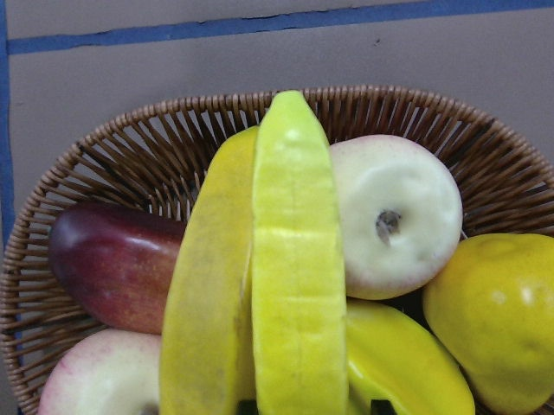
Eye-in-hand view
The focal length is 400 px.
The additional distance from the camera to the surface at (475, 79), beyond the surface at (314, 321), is 10.3 centimetres.
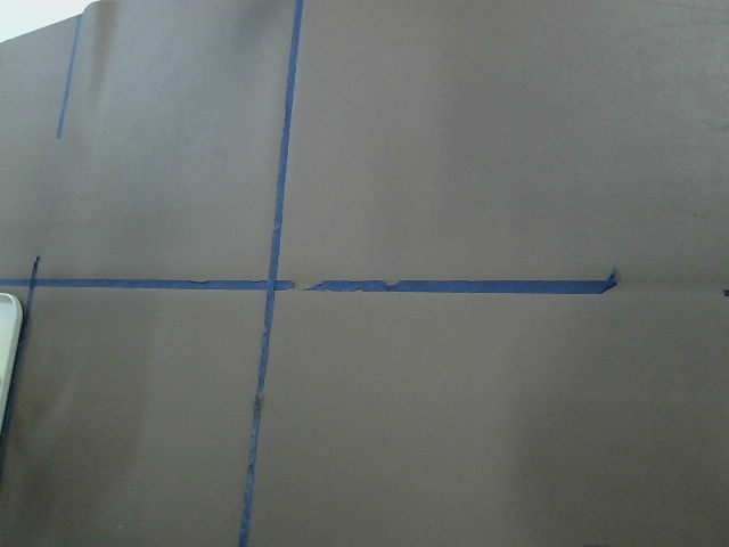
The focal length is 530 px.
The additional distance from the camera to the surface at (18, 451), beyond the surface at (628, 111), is 26.0 centimetres.
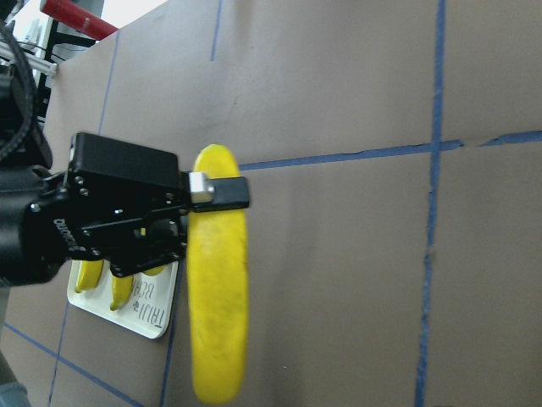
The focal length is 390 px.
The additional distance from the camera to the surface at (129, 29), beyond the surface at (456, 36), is 54.0 centimetres.
